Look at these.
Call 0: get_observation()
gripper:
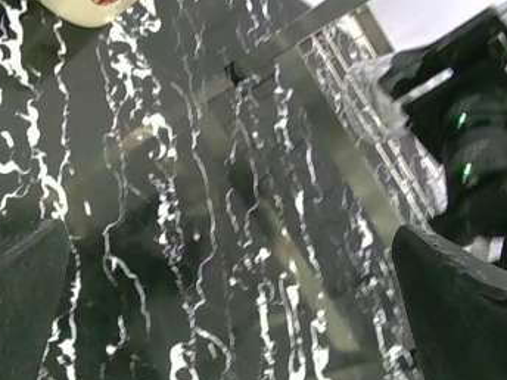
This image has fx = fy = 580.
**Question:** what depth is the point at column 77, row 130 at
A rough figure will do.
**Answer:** 16 in.

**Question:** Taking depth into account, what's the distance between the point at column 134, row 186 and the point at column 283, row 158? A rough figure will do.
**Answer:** 9 in.

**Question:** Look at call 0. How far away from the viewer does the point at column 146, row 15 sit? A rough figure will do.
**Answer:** 21 in.

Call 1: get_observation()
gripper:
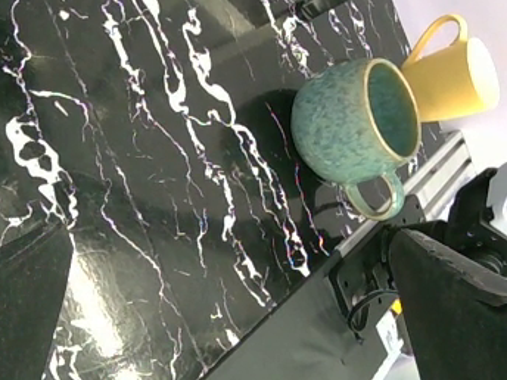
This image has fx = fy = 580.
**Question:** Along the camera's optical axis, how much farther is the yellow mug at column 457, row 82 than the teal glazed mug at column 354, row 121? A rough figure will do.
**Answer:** 6 in.

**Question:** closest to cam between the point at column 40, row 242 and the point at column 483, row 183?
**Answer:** The point at column 40, row 242.

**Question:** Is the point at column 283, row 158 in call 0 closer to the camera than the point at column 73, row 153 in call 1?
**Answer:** No.

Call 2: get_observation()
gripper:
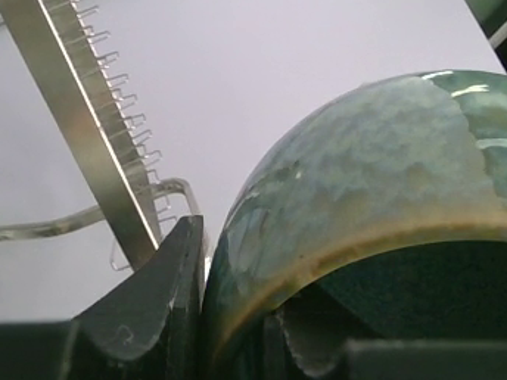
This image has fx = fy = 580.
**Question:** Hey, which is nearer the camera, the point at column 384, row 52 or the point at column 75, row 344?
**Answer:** The point at column 75, row 344.

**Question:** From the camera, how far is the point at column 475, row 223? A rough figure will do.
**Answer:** 3 in.

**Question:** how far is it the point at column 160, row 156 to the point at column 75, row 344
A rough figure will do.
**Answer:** 33 in.

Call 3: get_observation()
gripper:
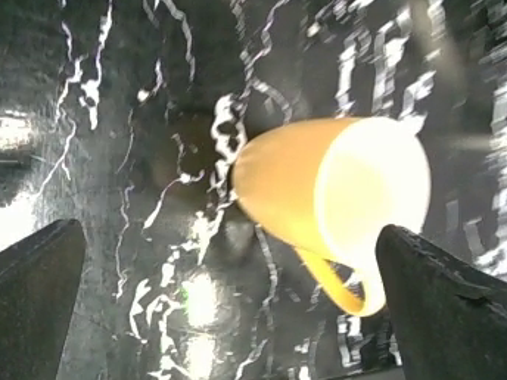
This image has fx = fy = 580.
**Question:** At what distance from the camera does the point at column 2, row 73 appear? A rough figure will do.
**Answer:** 12 in.

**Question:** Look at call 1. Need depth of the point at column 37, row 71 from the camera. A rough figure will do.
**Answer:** 14 in.

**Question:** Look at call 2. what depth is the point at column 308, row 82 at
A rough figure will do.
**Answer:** 36 in.

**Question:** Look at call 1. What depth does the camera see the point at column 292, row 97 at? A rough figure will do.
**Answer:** 21 in.

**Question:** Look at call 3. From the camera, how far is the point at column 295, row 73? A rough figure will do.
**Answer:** 16 in.

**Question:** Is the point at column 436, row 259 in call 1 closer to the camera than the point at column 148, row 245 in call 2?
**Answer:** Yes.

